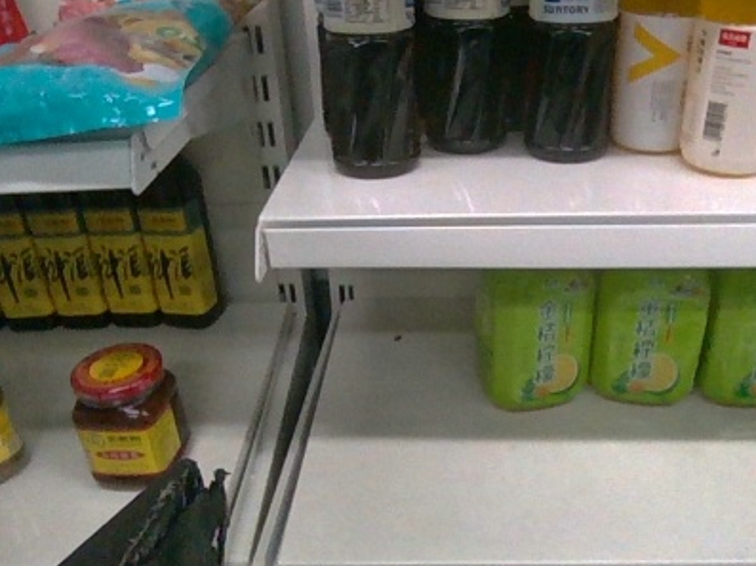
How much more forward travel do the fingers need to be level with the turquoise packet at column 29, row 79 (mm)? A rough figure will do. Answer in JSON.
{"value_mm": 365}
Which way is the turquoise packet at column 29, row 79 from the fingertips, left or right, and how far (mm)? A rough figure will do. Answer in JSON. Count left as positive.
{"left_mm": 243}
